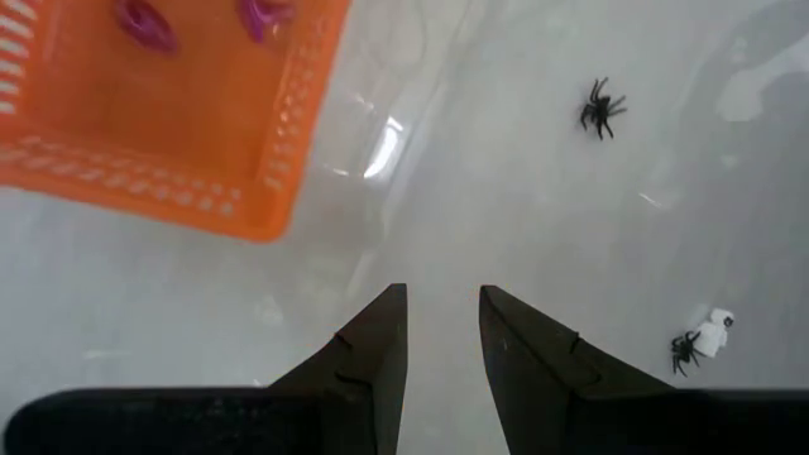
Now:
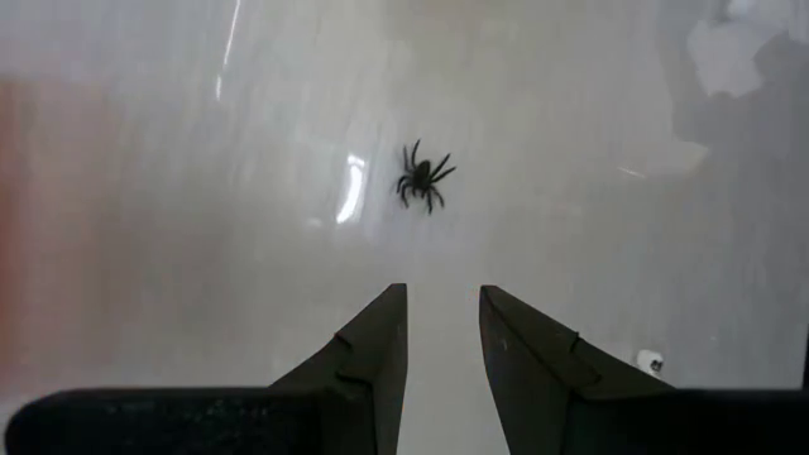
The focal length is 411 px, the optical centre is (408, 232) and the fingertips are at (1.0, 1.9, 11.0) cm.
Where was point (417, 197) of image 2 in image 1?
[594, 124]
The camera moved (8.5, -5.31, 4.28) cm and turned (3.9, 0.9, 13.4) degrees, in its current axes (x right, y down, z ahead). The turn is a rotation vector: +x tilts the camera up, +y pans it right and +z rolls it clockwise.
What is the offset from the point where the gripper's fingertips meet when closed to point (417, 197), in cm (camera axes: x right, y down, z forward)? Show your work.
In image 1: (594, 124)
Lens distortion: small
Without the rotation = (594, 124) rotated by (-3.9, -0.9, -13.4) degrees = (557, 116)
Disparity in x = 557 - 417 = 140 px
Pixels from centre = 557 - 408 = 149 px
Depth = (focal length * move right - pixels from centre * move ahead) / disparity = (411 * 8.5 - 149 * 4.28) / 140 = (3493.5 - 637.72) / 140 = 2855.78 / 140 = 20.4 cm
Right of the camera = (x - centre x) * depth / focal length = (417 - 408) * 20.4 / 411 = 0.4 cm
Down from the camera = (y - centre y) * depth / focal length = (197 - 232) * 20.4 / 411 = -1.7 cm
Offset = (right, down, depth) - fingertips = (0.4, -1.7, 20.4) - (1.0, 1.9, 11.0) = (-0.6, -3.6, 9.4) cm
Is that point where the fingertips would close? no
